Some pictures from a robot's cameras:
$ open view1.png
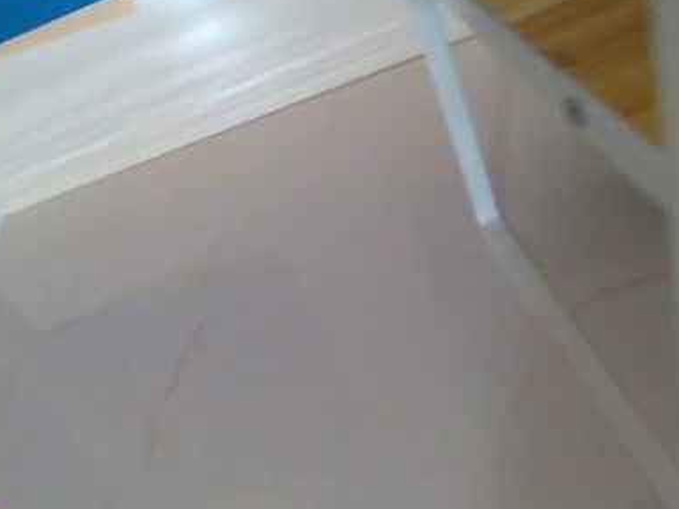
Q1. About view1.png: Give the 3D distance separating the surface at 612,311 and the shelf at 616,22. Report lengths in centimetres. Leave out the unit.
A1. 16.8

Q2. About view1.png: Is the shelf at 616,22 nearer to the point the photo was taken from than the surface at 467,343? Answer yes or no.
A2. yes

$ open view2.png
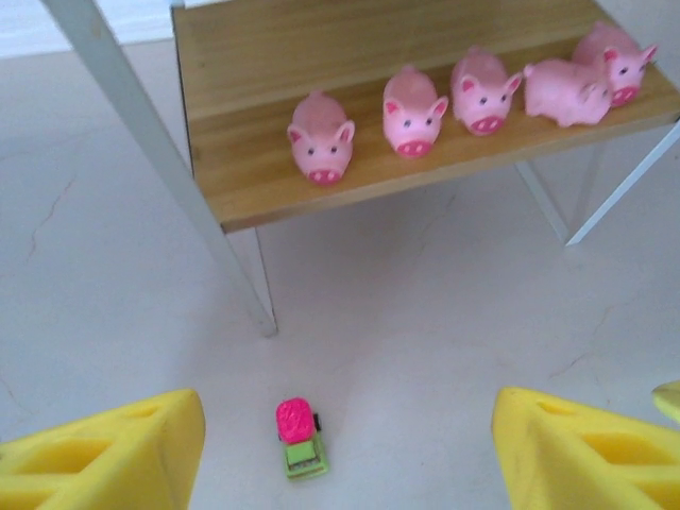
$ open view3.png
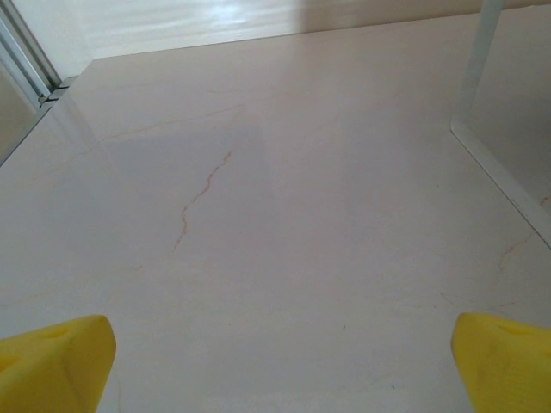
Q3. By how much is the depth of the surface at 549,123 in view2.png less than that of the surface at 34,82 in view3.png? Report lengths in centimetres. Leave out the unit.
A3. 18.6

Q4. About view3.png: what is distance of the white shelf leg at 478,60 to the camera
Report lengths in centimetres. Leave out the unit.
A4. 21.6

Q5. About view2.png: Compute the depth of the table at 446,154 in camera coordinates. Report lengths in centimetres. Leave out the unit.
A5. 22.9

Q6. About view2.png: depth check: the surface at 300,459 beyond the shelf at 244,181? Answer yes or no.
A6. yes

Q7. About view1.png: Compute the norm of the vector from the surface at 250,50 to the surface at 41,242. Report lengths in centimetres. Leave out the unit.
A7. 22.0

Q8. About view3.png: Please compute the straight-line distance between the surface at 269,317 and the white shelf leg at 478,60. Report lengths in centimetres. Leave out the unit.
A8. 20.6

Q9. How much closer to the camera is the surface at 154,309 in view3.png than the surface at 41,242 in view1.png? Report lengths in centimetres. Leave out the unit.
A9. 36.7

